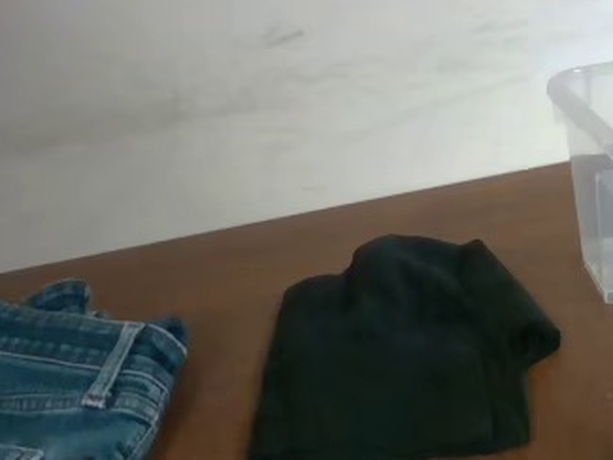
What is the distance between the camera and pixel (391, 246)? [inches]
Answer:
16.6 in.
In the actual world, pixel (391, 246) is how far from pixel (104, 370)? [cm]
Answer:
19.6 cm.
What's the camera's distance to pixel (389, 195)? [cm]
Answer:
62.3 cm.
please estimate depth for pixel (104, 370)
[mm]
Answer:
387 mm.
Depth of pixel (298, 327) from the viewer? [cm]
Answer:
39.2 cm.
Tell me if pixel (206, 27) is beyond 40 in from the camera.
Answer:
No.
